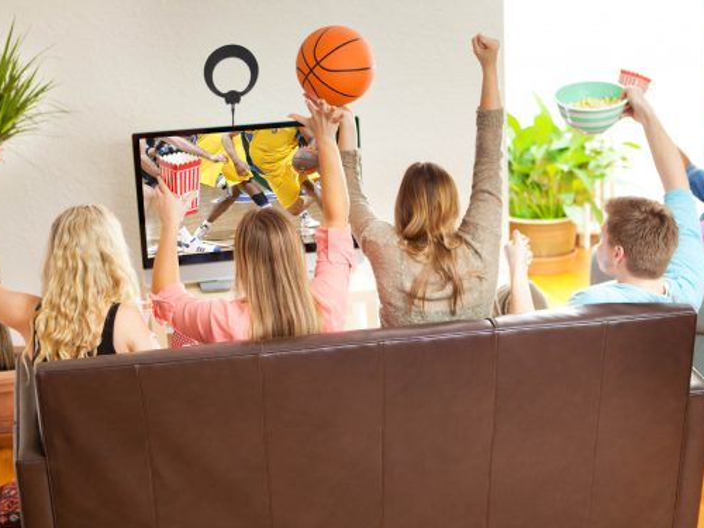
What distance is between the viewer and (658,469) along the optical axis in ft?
8.58

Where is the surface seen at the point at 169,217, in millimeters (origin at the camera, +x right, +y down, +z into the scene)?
(-511, -130, 2859)

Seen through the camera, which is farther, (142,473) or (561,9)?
(561,9)

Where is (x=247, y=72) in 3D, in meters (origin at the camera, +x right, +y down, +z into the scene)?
(-0.47, -0.86, 4.57)

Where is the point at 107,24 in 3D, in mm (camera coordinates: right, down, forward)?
(-1054, -1034, 4410)

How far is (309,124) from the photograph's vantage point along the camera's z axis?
2938 mm

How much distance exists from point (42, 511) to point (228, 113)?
102 inches

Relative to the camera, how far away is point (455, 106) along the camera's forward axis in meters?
4.81

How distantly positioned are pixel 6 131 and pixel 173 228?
151 centimetres

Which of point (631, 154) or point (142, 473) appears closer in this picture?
point (142, 473)

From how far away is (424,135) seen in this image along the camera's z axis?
4.82 m

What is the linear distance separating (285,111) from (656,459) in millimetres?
2618

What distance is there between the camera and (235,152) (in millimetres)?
4438

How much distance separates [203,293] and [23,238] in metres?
0.82

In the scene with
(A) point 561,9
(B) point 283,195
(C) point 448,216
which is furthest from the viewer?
(A) point 561,9

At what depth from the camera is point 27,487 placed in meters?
2.28

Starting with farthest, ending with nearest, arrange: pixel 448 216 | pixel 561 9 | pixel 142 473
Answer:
pixel 561 9
pixel 448 216
pixel 142 473

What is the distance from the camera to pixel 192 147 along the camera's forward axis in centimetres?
440

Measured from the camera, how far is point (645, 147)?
6.72 meters

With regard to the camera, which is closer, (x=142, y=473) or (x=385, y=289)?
(x=142, y=473)

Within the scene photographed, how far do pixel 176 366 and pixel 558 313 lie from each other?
93 centimetres

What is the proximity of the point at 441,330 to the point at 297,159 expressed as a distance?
2.23 m

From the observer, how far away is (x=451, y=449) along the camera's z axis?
247 centimetres
